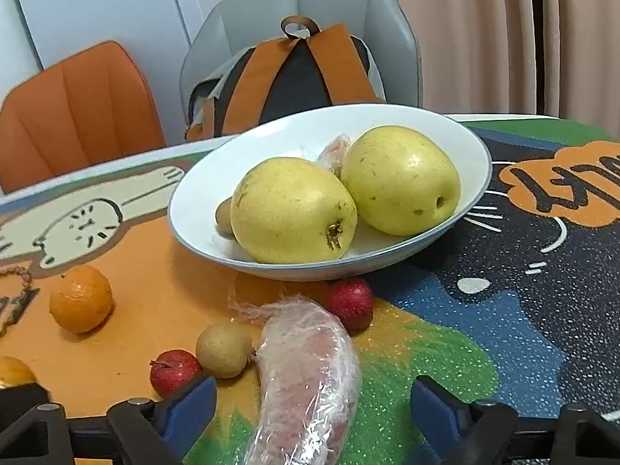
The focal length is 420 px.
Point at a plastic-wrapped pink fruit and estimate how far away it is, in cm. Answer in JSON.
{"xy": [307, 361], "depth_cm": 16.5}
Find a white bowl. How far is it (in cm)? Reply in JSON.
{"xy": [301, 136], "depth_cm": 32.5}
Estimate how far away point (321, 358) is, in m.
0.17
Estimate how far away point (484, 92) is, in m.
1.30
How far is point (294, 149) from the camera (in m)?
0.32
